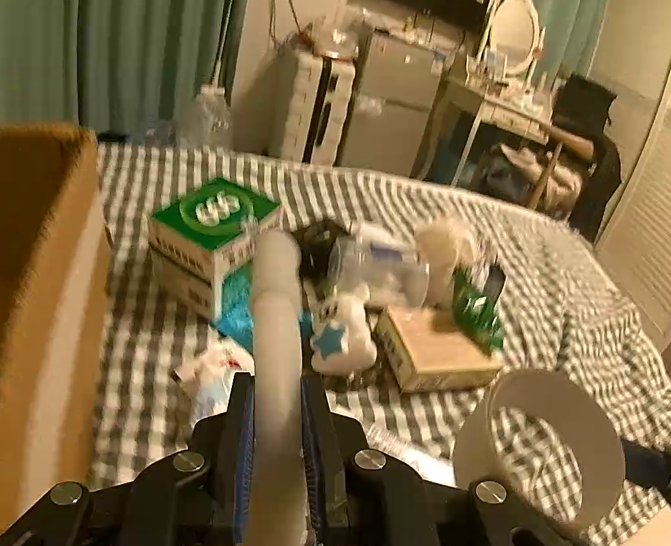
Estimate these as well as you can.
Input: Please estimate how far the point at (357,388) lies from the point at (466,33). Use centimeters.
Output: About 227.7 cm.
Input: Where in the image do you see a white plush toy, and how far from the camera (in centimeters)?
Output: (341,339), 28.8 cm
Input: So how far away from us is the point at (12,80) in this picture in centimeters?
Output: About 108.6 cm.
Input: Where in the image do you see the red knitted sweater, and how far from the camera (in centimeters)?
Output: Red knitted sweater not found.
